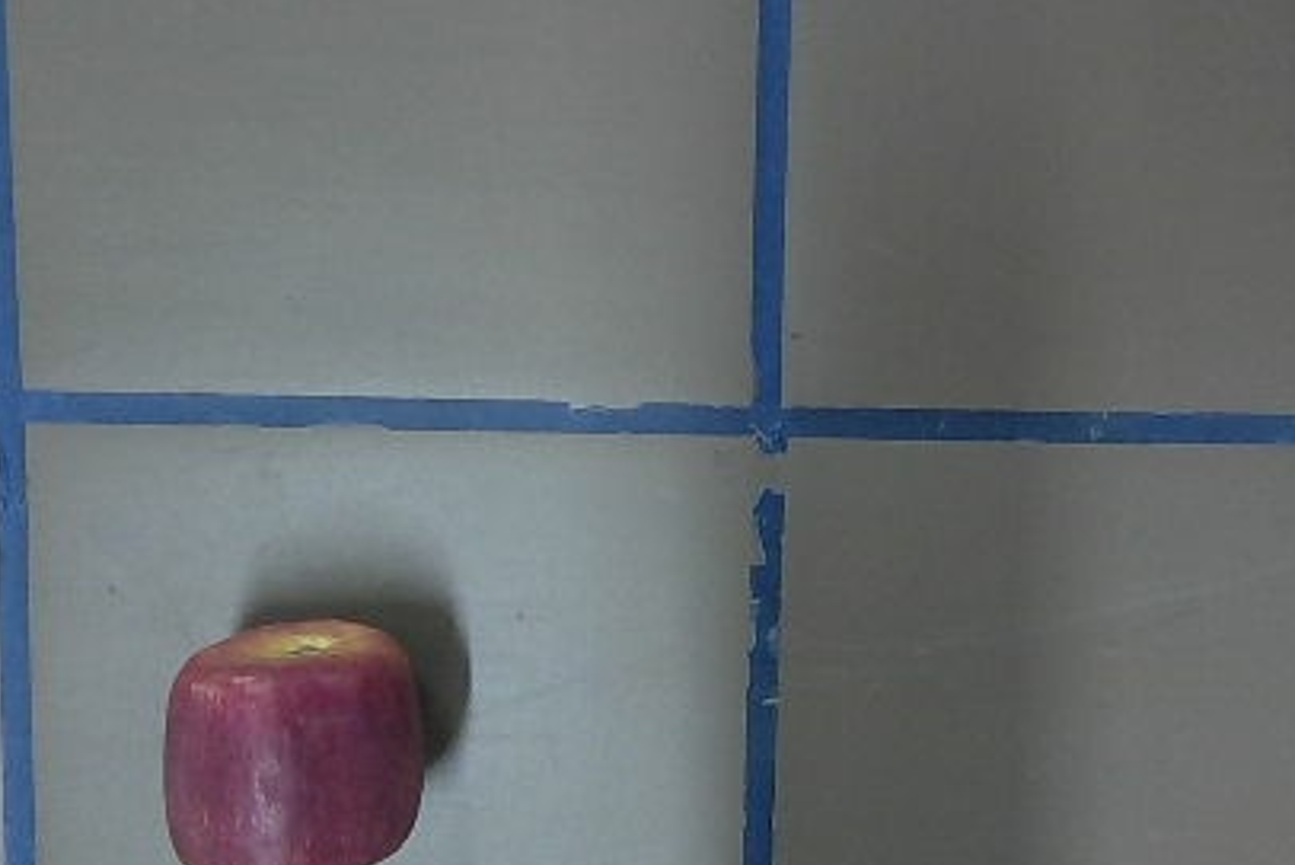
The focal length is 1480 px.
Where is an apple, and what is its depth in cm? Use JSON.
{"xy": [295, 761], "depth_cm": 41.1}
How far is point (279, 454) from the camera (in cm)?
46.7
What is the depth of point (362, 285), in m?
0.460
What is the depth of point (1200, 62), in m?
0.454
